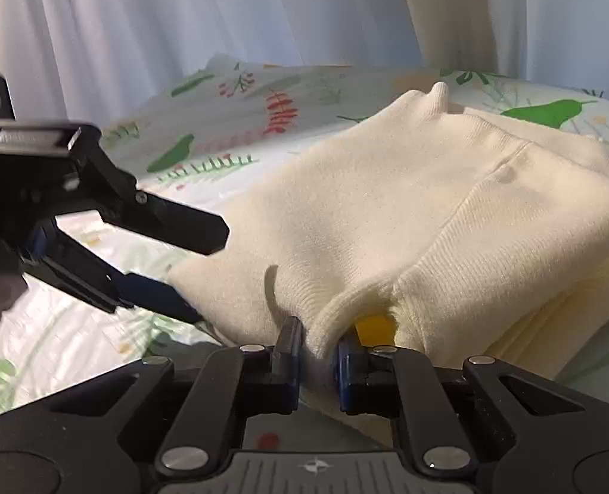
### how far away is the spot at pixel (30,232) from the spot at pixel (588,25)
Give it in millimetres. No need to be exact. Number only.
512

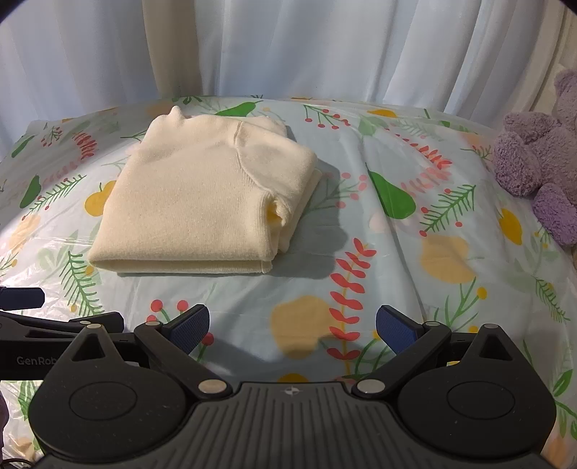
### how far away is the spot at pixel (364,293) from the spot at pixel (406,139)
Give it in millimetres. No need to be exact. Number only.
304

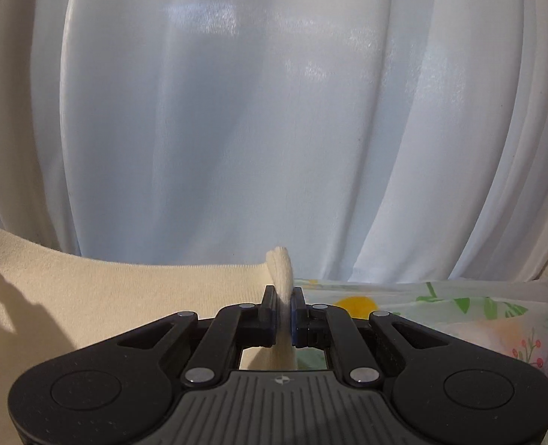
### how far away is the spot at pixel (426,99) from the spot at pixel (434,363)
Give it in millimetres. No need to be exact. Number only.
251

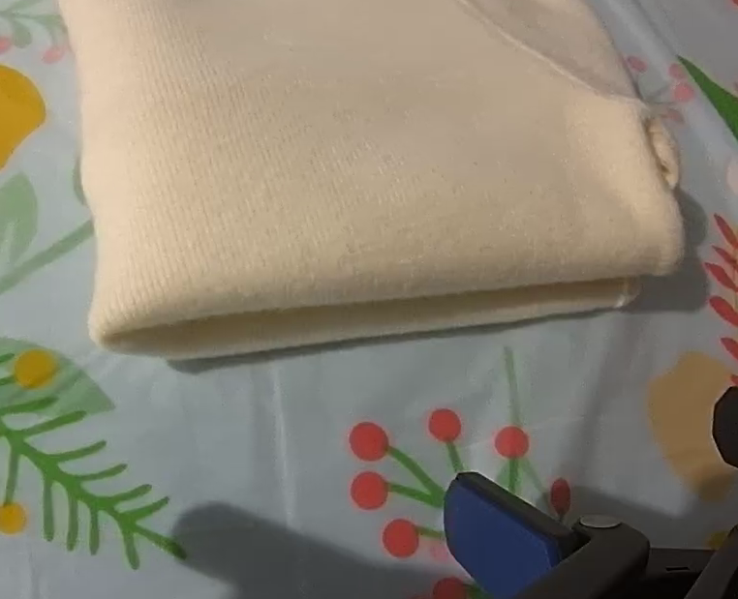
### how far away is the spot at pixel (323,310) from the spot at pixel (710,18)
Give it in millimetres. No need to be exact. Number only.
371

